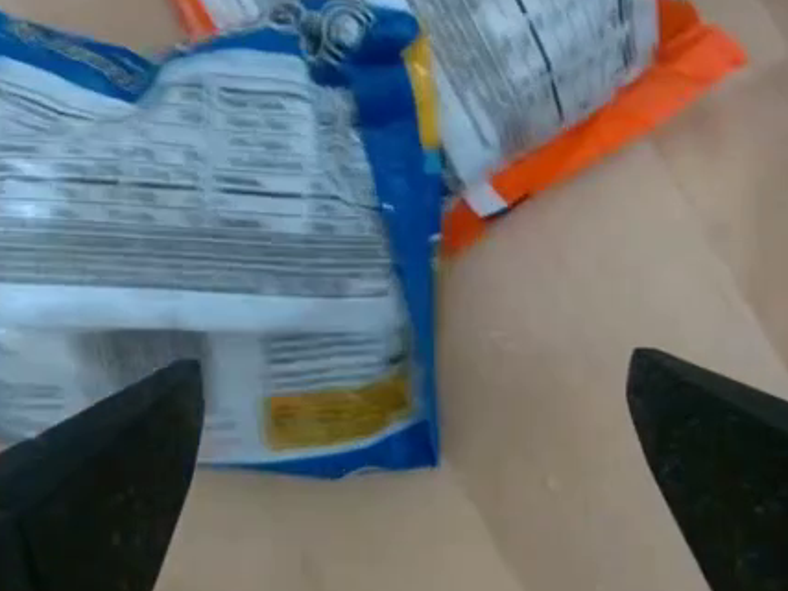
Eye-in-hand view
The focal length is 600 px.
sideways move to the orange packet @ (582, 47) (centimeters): 4.9 to the right
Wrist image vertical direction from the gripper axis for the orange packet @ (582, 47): up
